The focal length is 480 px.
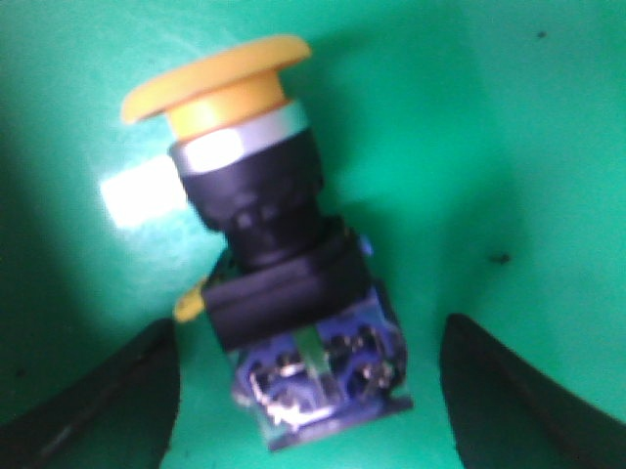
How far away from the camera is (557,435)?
0.222 ft

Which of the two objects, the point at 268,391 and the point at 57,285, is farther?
the point at 57,285

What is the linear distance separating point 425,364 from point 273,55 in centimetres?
7.5

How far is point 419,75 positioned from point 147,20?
68mm

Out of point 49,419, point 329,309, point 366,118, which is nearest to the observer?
point 49,419

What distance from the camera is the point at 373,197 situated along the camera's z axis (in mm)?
125

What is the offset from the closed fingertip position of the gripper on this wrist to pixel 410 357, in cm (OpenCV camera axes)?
(2.4, 0.4, 1.4)

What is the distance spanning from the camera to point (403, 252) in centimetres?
12.8

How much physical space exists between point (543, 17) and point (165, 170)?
0.10m

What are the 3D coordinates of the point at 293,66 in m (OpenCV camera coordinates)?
(-0.004, -0.039, 0.119)

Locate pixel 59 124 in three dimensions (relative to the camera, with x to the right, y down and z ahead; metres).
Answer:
(-0.062, -0.025, 0.121)

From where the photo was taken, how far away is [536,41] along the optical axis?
4.78 inches

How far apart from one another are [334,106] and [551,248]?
2.71 inches

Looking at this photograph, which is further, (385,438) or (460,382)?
(385,438)

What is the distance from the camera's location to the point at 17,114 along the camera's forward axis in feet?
0.39

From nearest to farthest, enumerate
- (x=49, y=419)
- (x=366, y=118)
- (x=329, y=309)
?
(x=49, y=419), (x=329, y=309), (x=366, y=118)

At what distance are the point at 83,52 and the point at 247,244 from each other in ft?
0.22

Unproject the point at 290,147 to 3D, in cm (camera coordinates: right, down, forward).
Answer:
(-0.4, -1.5, 9.4)

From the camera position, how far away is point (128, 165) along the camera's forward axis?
0.12 m

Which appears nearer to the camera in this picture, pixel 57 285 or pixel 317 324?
pixel 317 324

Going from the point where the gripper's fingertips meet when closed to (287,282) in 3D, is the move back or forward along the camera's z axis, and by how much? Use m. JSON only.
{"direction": "back", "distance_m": 0.021}

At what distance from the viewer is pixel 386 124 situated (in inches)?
4.81

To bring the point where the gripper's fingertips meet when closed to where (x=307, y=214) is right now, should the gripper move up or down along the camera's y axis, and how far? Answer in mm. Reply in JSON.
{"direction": "up", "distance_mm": 34}

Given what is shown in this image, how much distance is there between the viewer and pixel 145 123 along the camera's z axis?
121 millimetres

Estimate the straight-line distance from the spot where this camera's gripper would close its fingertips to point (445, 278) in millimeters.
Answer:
39

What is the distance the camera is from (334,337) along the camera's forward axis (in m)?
0.10
